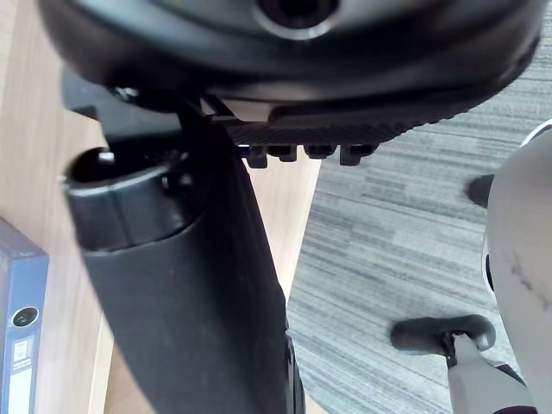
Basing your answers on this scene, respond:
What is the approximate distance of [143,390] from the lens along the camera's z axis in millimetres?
61

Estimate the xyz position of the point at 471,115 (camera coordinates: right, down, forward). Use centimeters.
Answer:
(37.0, -18.6, 50.5)

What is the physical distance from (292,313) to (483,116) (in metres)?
0.617

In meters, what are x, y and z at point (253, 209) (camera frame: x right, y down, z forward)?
(-0.008, 0.000, 0.069)

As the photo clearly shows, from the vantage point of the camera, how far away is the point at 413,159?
0.561m

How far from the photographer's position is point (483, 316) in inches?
20.06

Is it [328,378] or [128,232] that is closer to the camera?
[128,232]

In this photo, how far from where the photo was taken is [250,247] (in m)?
0.065

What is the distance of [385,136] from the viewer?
0.076 metres

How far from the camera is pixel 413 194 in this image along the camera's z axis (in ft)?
1.844

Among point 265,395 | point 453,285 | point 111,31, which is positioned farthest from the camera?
point 453,285

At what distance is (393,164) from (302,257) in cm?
31.8

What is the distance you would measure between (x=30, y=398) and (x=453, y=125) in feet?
2.683

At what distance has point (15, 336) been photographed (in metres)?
0.297

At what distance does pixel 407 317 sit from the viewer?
0.571m

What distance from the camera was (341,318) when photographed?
2.096ft

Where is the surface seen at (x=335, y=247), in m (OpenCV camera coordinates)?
(0.133, 0.091, 0.644)

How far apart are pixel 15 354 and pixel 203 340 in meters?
0.415

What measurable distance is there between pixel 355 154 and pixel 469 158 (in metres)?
0.537

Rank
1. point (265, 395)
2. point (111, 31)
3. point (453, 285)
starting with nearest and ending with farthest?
1. point (111, 31)
2. point (265, 395)
3. point (453, 285)

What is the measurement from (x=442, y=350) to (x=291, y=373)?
57.6 centimetres

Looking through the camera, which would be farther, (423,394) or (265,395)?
(423,394)

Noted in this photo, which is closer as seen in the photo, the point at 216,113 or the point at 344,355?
the point at 216,113
